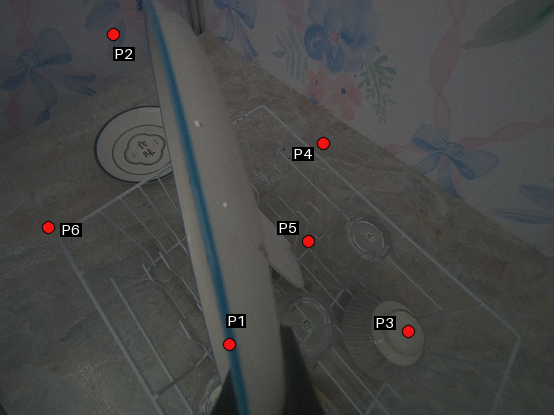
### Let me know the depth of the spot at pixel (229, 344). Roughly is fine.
65 mm or so.

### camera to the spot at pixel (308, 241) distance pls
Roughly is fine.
Roughly 421 mm from the viewpoint.

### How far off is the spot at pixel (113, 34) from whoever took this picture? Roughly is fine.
Depth: 511 mm.

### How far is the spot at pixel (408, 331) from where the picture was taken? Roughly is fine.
It's 298 mm away.

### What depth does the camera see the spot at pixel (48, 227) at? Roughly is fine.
I'd estimate 367 mm.

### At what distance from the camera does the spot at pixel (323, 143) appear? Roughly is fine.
Maybe 527 mm.

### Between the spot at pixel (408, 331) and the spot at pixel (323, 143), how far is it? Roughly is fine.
I'd say 366 mm.

